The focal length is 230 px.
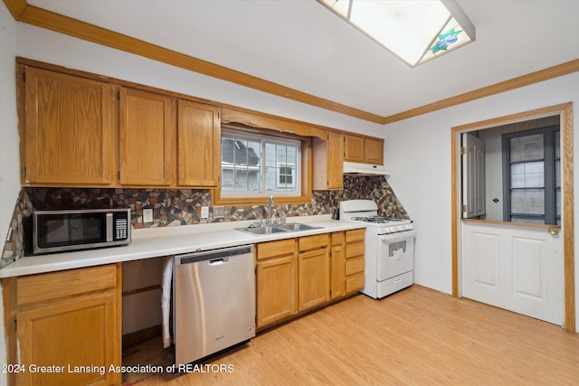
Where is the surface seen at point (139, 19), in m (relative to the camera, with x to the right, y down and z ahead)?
(-1.04, -1.20, 1.62)

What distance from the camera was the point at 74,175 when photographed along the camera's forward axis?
64.5 inches

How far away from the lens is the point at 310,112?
9.65ft

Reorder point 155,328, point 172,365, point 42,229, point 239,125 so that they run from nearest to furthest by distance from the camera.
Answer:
point 42,229 → point 172,365 → point 155,328 → point 239,125

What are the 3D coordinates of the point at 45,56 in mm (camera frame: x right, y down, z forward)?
(-1639, -919, 1575)

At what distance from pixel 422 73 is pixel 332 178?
1477 millimetres

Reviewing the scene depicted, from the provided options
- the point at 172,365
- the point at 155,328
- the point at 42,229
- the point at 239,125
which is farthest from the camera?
the point at 239,125

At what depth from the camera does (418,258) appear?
3.34 m

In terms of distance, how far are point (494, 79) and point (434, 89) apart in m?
0.54

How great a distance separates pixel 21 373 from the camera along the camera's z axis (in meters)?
1.29

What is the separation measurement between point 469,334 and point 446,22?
261cm

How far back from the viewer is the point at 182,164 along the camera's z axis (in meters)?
2.06

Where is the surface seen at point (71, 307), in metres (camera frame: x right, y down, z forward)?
(-1.31, 0.69, 1.41)

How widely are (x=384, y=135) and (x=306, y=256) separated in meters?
2.49

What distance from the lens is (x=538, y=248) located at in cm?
244

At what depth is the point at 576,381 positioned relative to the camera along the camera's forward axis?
163 cm

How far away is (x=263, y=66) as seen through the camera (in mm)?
2213

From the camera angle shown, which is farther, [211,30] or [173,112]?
[173,112]

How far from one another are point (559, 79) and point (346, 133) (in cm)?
211

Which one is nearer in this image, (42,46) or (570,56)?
(42,46)

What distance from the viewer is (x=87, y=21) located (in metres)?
1.64

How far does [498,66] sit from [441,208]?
65.2 inches
